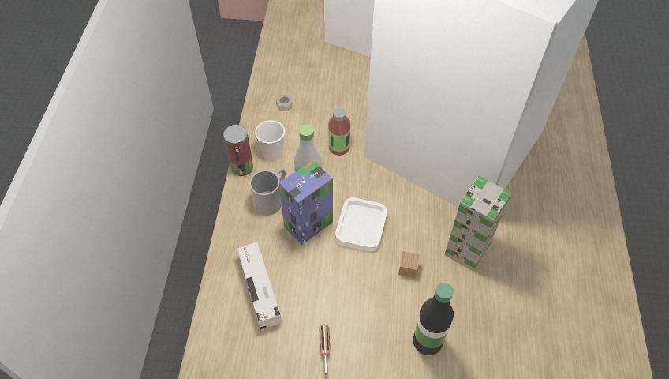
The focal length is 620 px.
<question>Depth to the bottle located at column 339, row 133, please. (in metres)</question>
<answer>1.4</answer>
<question>What's nearer the camera in this picture, the can located at column 238, row 150 or the point at column 509, row 28?</question>
<answer>point at column 509, row 28</answer>
<question>Would the cup located at column 270, row 135 be farther from the viewpoint than the point at column 327, row 344? Write 1 for yes and 0 for no.</question>
<answer>1</answer>
<question>How far does the camera sit from the point at column 399, row 158, in metres?</question>
<answer>1.4</answer>
<question>Which is farther from the spot the photo was taken from, the point at column 128, row 300 or the tray located at column 361, row 224?</question>
<answer>point at column 128, row 300</answer>
<question>The point at column 454, row 157 or the point at column 490, row 19: which one is nearer the camera?</question>
<answer>point at column 490, row 19</answer>
